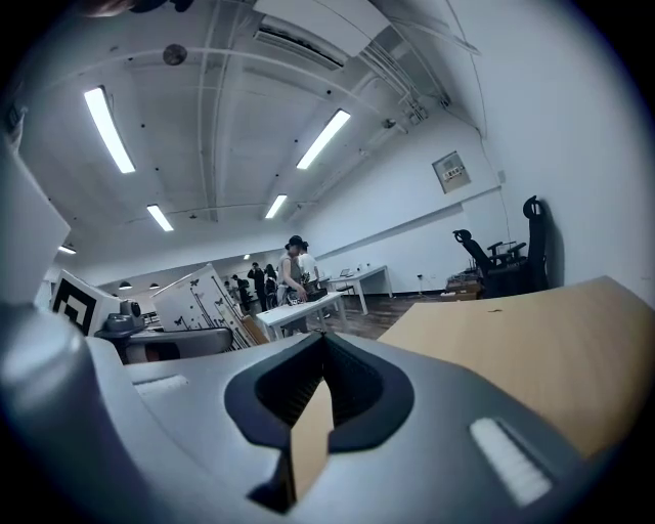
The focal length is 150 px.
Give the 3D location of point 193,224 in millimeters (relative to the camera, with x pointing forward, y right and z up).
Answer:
(3822, -3904, 945)

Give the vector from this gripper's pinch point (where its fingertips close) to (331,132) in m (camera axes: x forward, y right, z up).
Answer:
(1.596, 0.106, 1.663)

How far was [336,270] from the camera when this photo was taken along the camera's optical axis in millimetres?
4497

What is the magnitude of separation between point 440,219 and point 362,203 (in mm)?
1598

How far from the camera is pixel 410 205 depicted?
241.5 centimetres

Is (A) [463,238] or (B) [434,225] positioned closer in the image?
(A) [463,238]

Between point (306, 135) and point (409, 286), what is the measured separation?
3348 millimetres

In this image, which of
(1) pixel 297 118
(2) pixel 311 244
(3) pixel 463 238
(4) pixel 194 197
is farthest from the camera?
(2) pixel 311 244

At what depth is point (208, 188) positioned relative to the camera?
272.5cm

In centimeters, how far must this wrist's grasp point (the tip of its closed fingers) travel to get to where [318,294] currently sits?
155.4

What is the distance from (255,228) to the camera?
4.78 metres

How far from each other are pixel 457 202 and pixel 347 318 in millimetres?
2657

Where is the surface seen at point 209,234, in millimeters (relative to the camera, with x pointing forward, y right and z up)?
(4060, -3464, 641)

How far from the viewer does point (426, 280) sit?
2.51m

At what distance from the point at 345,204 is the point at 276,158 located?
183.2 centimetres

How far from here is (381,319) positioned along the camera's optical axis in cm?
227.7

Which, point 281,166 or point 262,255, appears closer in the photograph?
point 281,166

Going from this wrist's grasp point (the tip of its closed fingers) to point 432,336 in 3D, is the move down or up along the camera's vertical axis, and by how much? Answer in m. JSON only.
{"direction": "down", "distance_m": 0.236}

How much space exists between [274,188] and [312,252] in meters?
2.36

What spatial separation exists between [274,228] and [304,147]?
3.09 m

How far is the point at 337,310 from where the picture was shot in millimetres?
3201

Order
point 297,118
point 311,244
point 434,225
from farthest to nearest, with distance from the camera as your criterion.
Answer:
point 311,244, point 434,225, point 297,118

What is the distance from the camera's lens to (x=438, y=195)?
201.0cm

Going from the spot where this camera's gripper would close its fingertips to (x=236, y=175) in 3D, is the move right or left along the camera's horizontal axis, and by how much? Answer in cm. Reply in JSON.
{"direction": "left", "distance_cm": 178.9}

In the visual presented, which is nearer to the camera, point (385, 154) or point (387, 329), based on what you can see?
point (387, 329)

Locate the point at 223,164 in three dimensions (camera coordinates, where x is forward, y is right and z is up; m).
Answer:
(2.171, -1.724, 1.586)

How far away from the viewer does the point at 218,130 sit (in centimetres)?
151.9
